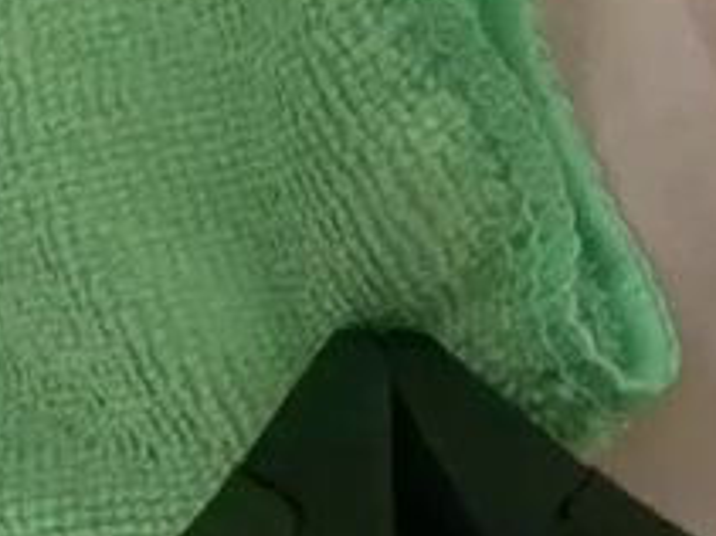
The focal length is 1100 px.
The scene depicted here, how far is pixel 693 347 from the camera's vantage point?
3.82 inches

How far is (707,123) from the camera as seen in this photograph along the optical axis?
0.310 feet

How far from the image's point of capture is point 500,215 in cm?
9.9

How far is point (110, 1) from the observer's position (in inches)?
4.67

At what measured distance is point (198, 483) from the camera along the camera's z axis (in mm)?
116

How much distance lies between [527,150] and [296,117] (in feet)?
0.076

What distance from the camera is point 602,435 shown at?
0.099 m

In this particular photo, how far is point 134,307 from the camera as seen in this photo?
0.118 meters

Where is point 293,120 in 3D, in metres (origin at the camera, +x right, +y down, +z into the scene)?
(-0.006, -0.015, 0.107)

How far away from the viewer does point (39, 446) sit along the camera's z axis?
0.405 feet

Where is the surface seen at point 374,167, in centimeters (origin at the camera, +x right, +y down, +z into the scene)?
(0.1, -0.9, 10.3)

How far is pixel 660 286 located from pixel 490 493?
0.032 meters

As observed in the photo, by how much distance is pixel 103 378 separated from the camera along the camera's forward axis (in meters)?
0.120

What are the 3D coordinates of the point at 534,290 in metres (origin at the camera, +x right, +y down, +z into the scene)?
(0.015, 0.002, 0.099)

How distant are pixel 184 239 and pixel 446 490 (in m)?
0.049

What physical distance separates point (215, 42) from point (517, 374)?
0.152ft

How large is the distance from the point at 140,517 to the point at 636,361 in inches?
2.18
